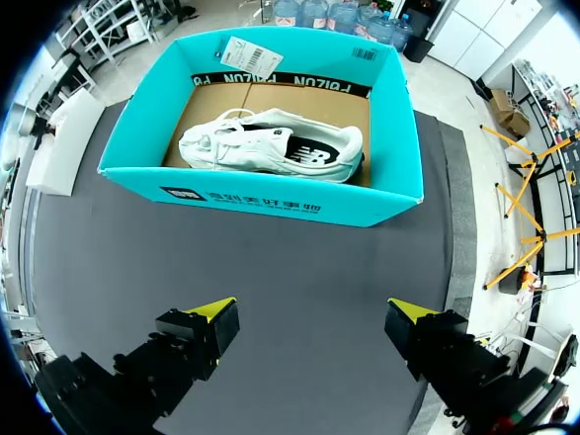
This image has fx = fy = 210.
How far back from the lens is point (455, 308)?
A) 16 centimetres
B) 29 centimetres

B

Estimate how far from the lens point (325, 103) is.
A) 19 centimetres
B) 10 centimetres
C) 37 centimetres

C

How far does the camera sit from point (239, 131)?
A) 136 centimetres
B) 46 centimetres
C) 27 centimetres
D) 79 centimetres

C

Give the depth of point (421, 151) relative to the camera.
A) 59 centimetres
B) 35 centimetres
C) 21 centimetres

B

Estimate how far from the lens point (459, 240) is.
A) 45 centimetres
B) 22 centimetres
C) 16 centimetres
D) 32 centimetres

D

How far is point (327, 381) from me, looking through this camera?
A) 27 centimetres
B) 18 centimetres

A

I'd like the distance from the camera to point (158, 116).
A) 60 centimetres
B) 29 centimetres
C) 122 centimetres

B

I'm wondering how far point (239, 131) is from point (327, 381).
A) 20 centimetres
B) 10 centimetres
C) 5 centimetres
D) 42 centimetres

D

